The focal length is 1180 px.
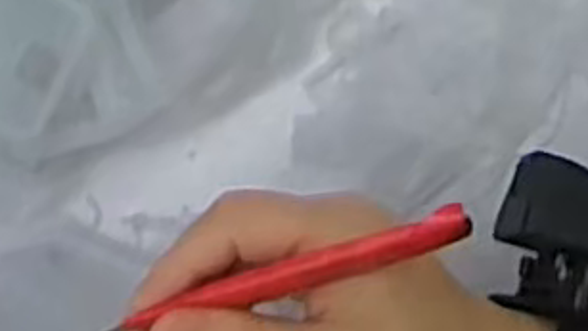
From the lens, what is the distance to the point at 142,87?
1.427ft

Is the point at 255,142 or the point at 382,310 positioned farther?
the point at 255,142

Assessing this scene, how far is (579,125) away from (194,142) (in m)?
0.153

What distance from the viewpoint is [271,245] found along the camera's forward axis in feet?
1.127

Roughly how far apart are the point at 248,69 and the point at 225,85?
0.011 m

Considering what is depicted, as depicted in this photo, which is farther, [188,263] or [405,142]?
[405,142]

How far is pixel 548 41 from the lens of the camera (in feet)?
1.480

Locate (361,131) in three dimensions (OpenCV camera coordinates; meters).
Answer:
(0.026, -0.013, 0.459)

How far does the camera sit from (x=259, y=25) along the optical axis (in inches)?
16.51

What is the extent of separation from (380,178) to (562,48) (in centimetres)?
8.7

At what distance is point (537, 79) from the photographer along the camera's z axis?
45.2 centimetres

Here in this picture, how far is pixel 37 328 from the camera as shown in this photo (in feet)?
1.488

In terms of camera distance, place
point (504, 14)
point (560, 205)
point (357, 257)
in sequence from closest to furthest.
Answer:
point (357, 257)
point (560, 205)
point (504, 14)

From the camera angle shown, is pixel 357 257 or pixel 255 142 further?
pixel 255 142

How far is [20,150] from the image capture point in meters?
0.436

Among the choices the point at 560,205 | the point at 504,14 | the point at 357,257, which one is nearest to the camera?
the point at 357,257

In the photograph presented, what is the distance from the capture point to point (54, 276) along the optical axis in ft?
1.515

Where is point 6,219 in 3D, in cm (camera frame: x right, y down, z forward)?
(-11.2, 2.1, 47.1)

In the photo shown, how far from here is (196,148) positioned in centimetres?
47.7

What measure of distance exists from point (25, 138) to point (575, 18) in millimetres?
212

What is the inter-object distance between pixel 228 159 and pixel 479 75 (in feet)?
0.347

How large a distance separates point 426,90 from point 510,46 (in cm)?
3.7

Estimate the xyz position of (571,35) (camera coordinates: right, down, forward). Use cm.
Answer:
(10.8, -5.1, 45.1)
